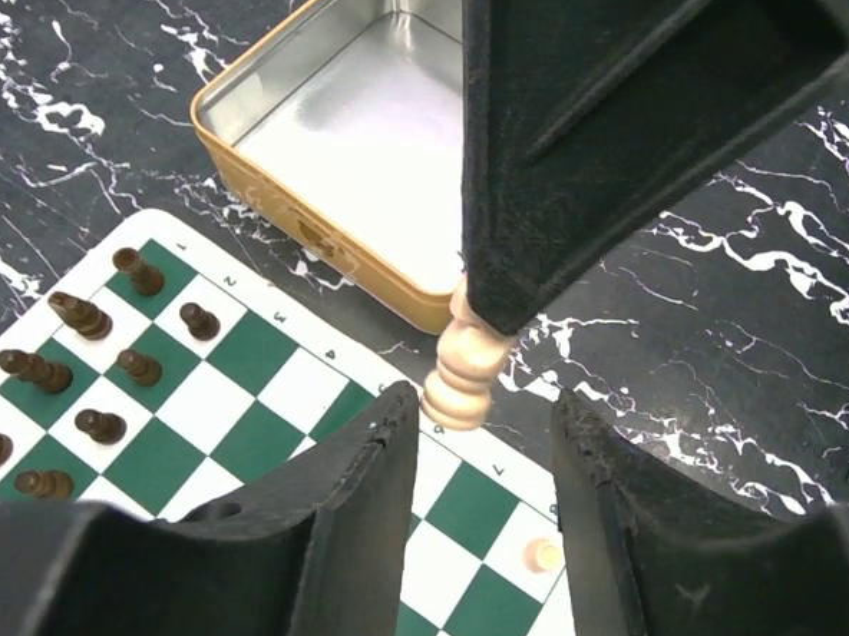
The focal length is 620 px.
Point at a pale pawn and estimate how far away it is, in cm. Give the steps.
Pixel: (471, 347)
Edge pixels: (438, 347), (502, 368)
Apparent size = √((502 − 438)² + (368 − 347)²) = 67 px
Actual size ≈ 1.4 cm
Depth = focal length × actual size ÷ apparent size = 620 × 1.4 ÷ 67 = 13.0 cm
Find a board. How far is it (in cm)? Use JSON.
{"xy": [260, 390], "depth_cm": 33.1}
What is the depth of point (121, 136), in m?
0.379
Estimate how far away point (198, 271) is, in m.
0.351
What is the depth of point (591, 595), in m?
0.099
